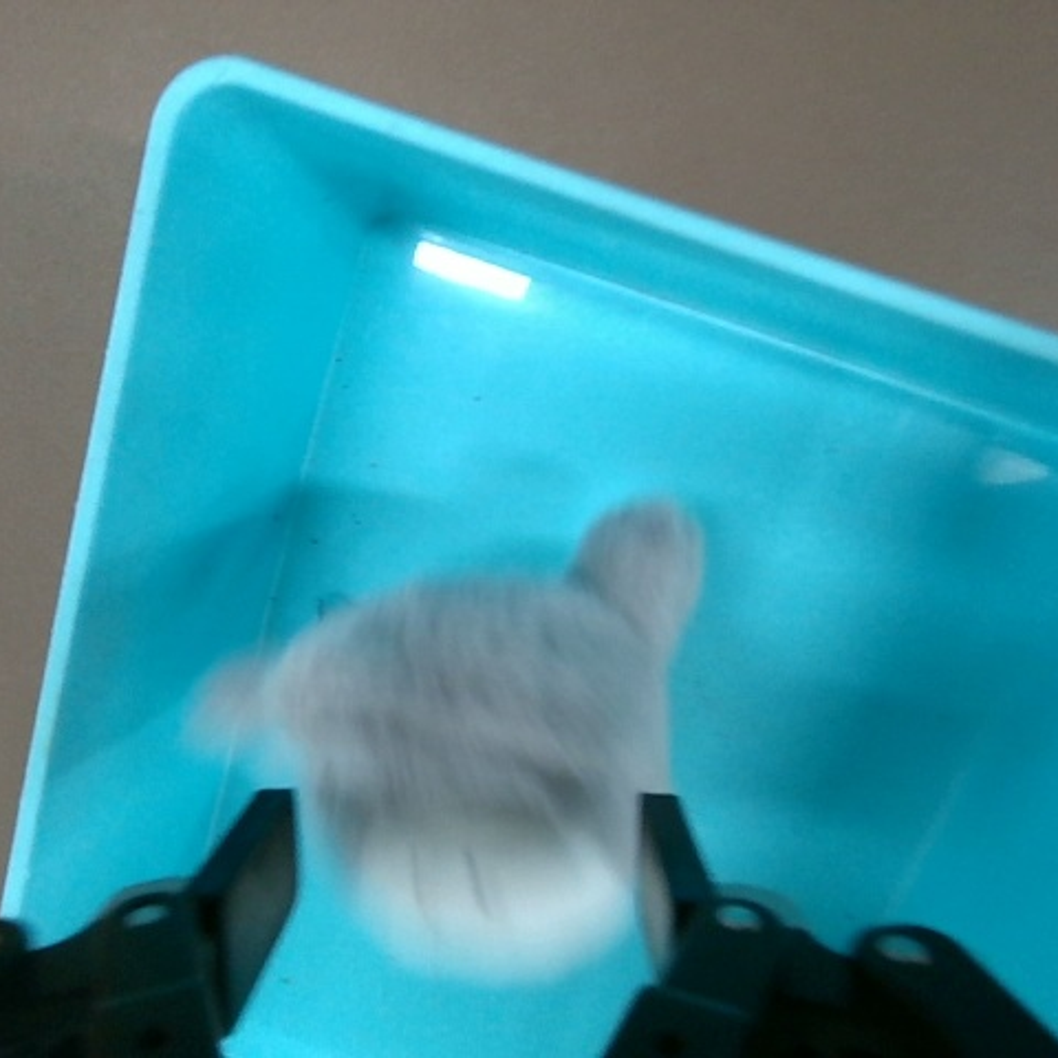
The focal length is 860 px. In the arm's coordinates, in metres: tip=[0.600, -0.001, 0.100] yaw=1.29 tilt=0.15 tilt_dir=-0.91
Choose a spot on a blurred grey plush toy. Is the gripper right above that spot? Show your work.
Blurred grey plush toy: pixel (466, 772)
Where the gripper would land: (466, 854)
Gap right in the picture ≈ 0.000 m
Gap up in the picture ≈ 0.015 m
Picture right, in the arm's axes = (cos(yaw), sin(yaw)) = (cos(1.29), sin(1.29)) = (0.277, 0.961)
Picture up, in the arm's axes = (-sin(yaw), cos(yaw)) = (-0.961, 0.277)
Move = gap right · picture right + gap up · picture up = 0.000 · (0.277, 0.961) + 0.015 · (-0.961, 0.277) = (-0.014, 0.004) m
Goal = tip + move = (0.600, -0.001) + (-0.014, 0.004) = (0.586, 0.003) m
Length of the move = √((-0.014)² + 0.004²) = 0.015 m
Lined up (within 0.02 m)? 0.015 < 0.02, so yes
